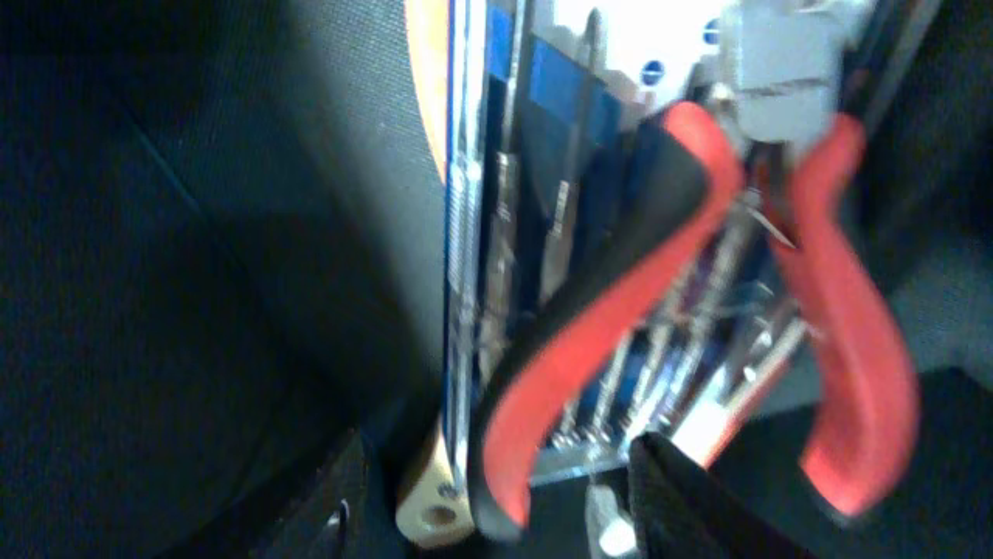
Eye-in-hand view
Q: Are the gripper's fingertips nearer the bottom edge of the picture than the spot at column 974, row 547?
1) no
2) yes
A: 1
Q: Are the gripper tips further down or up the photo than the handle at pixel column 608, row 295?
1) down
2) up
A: 1
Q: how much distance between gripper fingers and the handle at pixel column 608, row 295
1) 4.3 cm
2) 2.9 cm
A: 1
